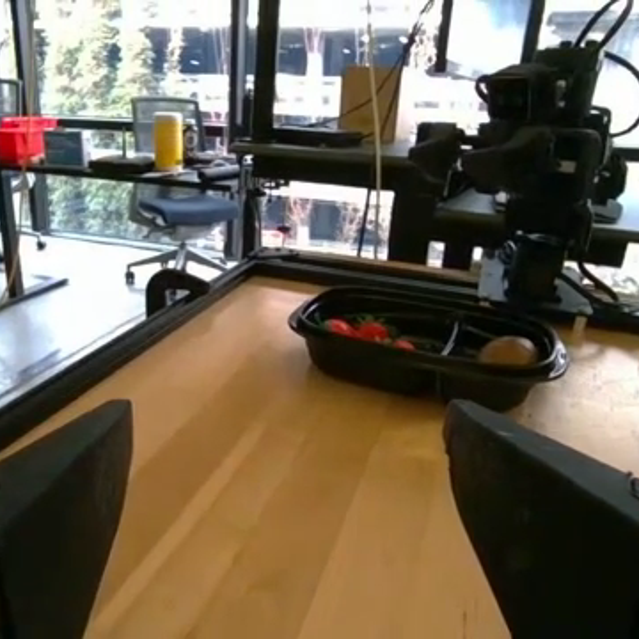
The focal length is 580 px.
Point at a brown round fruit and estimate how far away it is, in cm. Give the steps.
Pixel: (508, 348)
Edge pixels: (480, 351), (536, 351)
Apparent size = 536 − 480 = 56 px
True size ≈ 4.5 cm
Depth = focal length × true size ÷ apparent size = 580 × 4.5 ÷ 56 = 46.6 cm
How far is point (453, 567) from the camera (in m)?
0.319
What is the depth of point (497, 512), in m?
0.086
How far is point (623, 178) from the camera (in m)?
0.788
